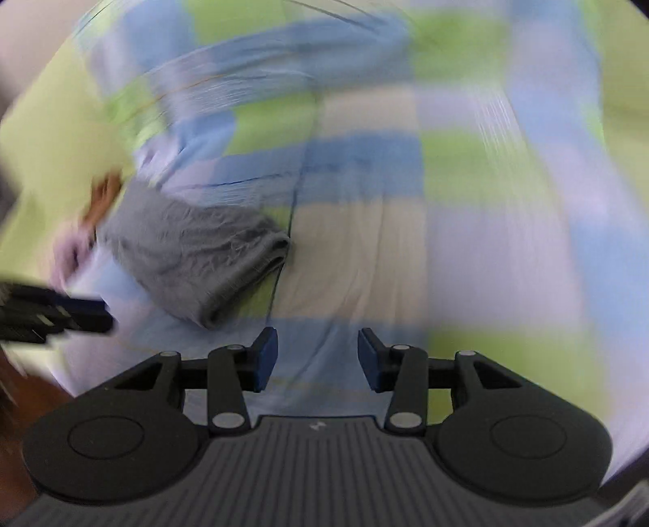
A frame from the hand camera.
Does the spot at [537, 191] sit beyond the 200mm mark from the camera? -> yes
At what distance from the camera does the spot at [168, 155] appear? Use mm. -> 612mm
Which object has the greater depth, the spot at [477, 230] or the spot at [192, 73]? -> the spot at [192, 73]
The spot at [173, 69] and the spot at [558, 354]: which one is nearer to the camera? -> the spot at [558, 354]
